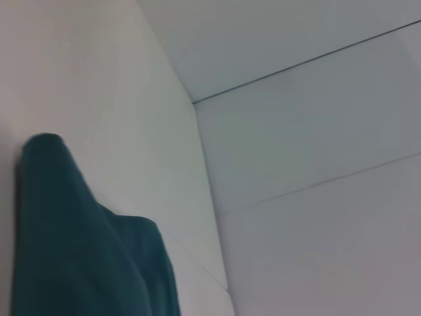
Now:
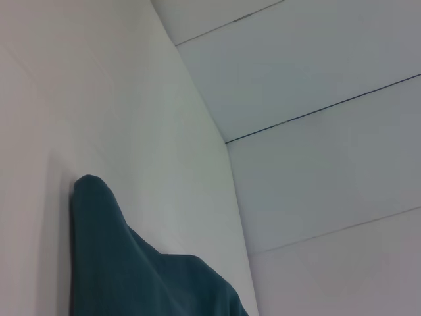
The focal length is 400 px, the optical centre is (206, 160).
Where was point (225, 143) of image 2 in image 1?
[193, 103]
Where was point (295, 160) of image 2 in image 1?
[262, 120]
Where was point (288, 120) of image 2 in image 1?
[257, 79]
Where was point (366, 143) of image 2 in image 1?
[332, 103]
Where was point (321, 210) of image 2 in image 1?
[287, 170]
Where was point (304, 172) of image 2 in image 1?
[272, 132]
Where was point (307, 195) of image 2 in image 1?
[274, 155]
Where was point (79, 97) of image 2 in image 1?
[25, 54]
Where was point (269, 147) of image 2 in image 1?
[237, 107]
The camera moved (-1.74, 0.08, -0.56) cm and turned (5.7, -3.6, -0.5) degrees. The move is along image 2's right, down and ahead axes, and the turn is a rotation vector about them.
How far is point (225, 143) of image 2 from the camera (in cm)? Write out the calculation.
Same point in image 1: (193, 103)
Lens distortion: small
With the camera's turn undone = (193, 103) rotated by (-5.7, 3.6, 0.5) degrees = (218, 143)
Parallax in x = 218 - 225 = -7 px, too small to triangulate
Estimated depth: about 119.4 cm
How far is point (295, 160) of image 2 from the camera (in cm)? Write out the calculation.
Same point in image 1: (262, 120)
Lens distortion: small
With the camera's turn undone = (262, 120) rotated by (-5.7, 3.6, 0.5) degrees = (288, 160)
Parallax in x = 288 - 295 = -7 px, too small to triangulate
Estimated depth: about 107.1 cm
